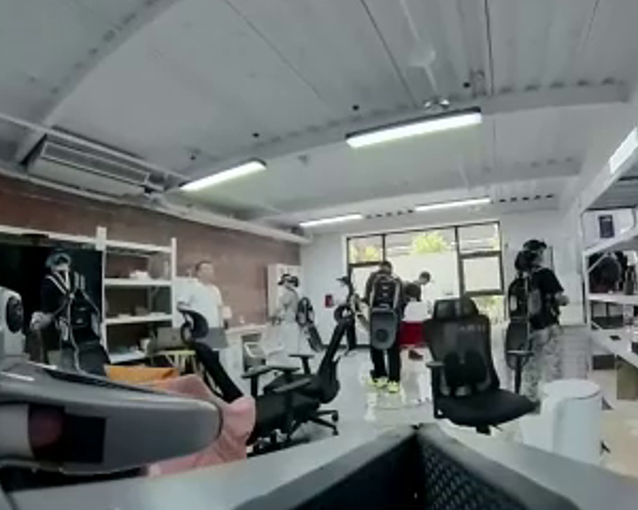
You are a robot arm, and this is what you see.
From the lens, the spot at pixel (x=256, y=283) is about 6.298m away.
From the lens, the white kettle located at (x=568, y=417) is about 0.464m away.
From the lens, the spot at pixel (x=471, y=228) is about 4.826m away.
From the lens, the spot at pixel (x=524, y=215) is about 4.629m away.
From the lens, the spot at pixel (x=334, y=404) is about 3.260m away.
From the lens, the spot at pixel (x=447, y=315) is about 2.132m away.
